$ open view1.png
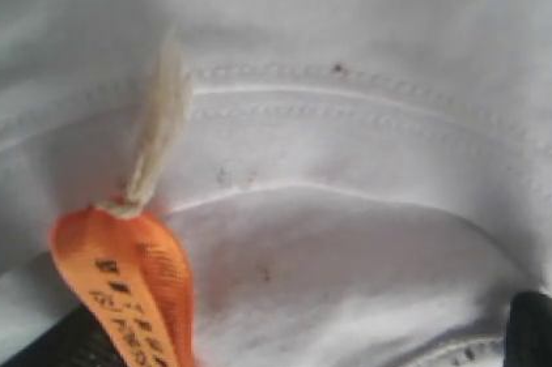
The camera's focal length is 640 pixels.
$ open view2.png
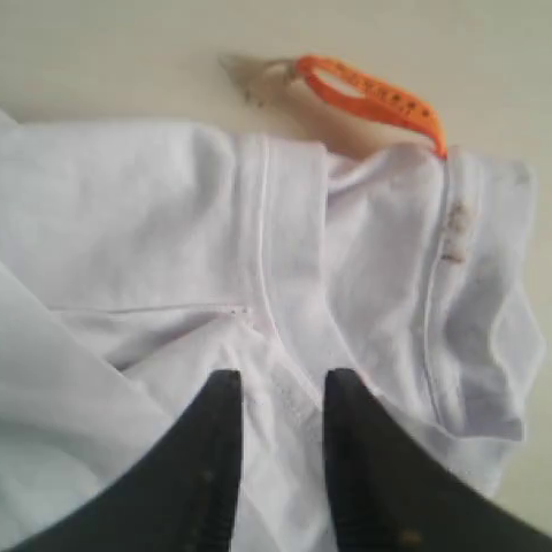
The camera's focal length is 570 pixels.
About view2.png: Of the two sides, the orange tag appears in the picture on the right.
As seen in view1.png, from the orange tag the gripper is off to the right.
